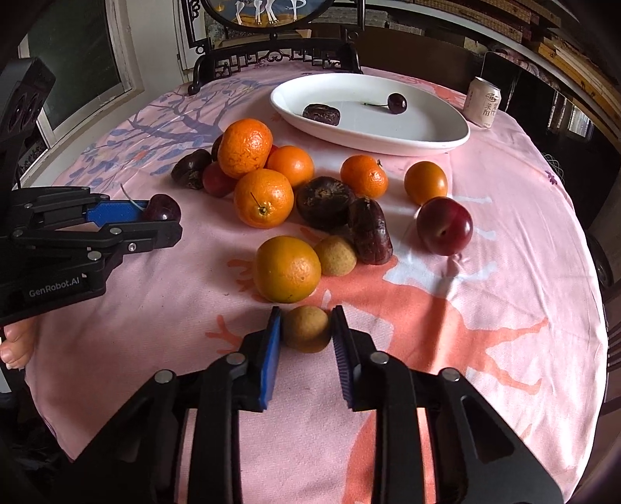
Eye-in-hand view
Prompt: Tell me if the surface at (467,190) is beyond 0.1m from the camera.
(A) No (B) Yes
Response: B

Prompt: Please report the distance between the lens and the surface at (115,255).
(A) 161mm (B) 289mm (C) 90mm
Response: C

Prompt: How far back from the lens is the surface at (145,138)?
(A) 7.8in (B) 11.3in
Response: B

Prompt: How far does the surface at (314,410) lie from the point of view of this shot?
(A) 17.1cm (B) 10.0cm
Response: B

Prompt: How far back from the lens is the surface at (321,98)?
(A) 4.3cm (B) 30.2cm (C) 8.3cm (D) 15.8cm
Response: B

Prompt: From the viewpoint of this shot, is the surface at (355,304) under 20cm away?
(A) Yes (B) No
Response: A

